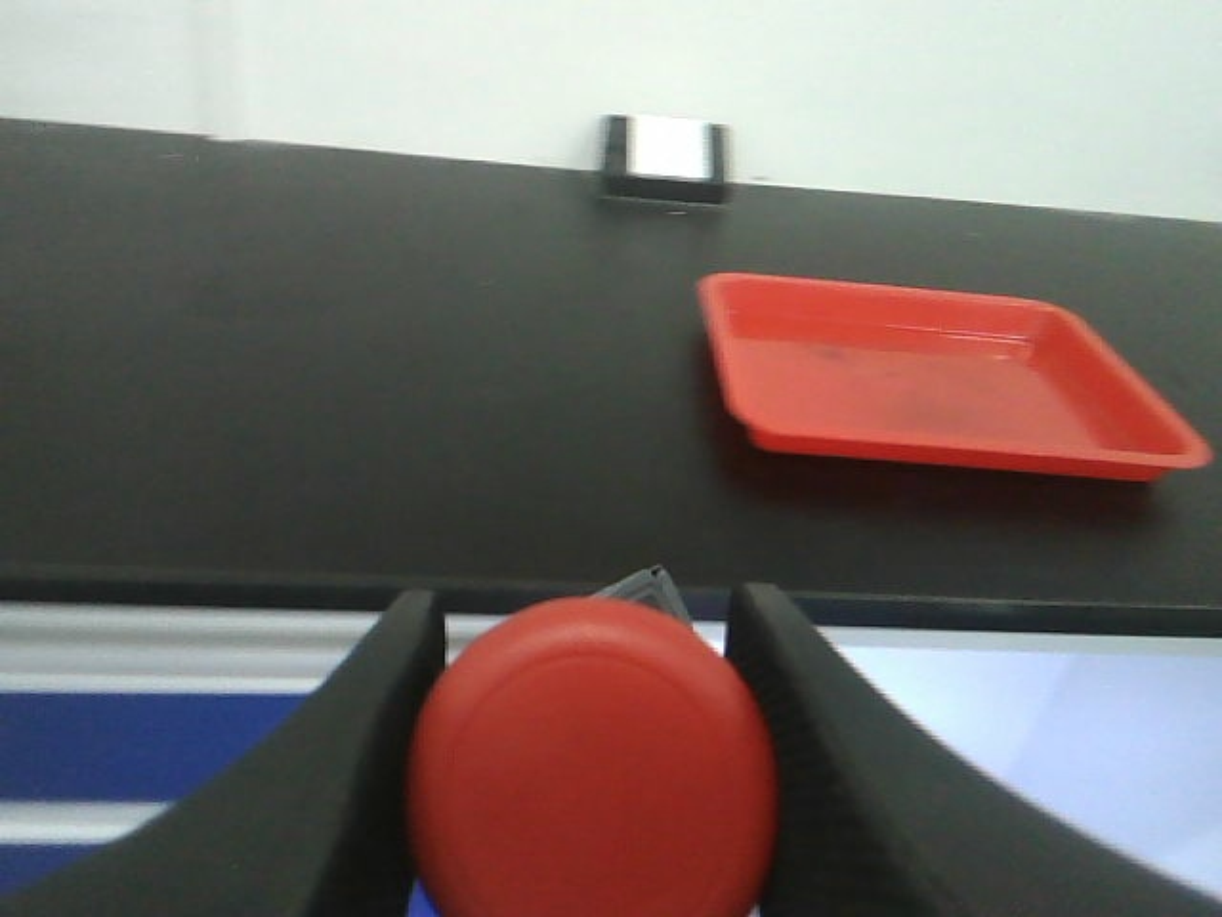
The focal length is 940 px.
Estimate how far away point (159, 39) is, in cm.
105.0
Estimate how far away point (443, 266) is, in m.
0.856
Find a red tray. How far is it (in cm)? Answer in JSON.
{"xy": [833, 367], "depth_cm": 75.9}
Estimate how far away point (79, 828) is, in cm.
61.6
